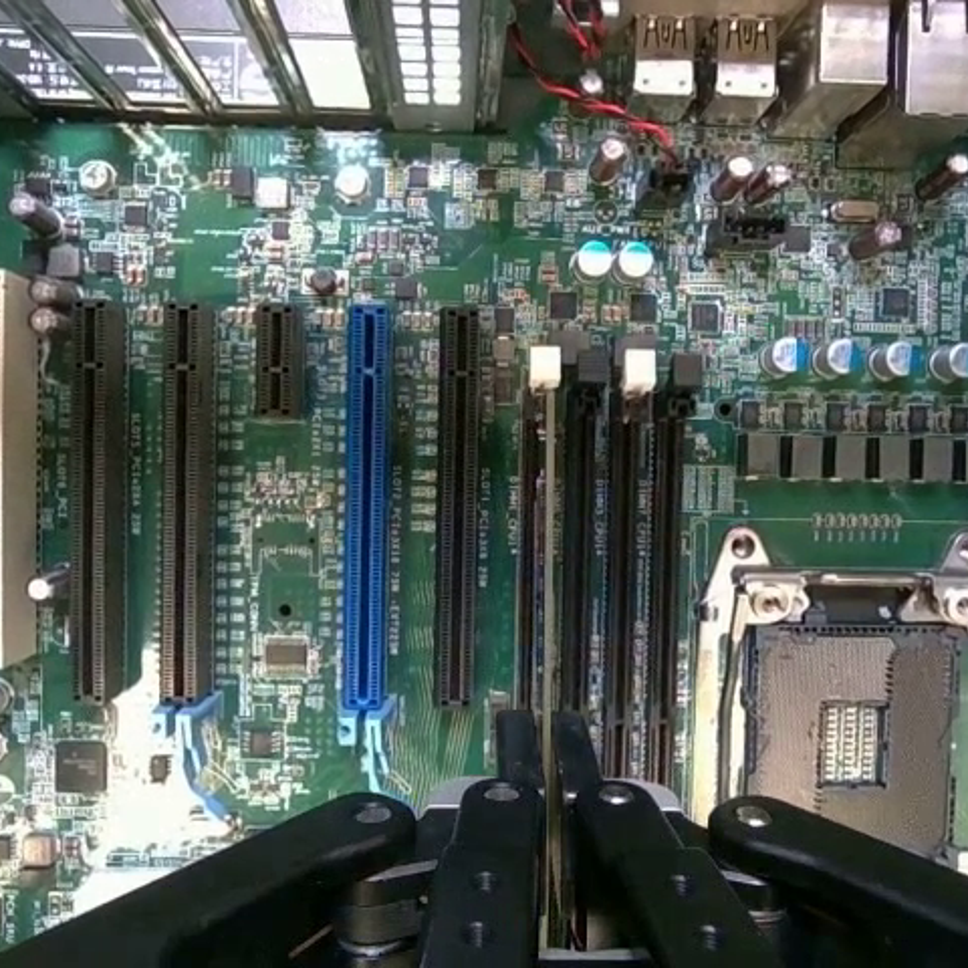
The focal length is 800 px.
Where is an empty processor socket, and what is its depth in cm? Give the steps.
Pixel: (856, 706)
Edge pixels: (748, 718), (950, 743)
Size in the image = sqrt((950 - 748)**2 + (743 - 718)**2) = 204 px
True size ~ 5.0 cm
Depth = focal length * true size / size in the image = 800 * 5.0 / 204 = 19.6 cm
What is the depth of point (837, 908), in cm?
9.0
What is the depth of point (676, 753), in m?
0.187
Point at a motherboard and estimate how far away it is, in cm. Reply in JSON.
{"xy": [303, 585], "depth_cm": 18.5}
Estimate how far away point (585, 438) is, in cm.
18.3
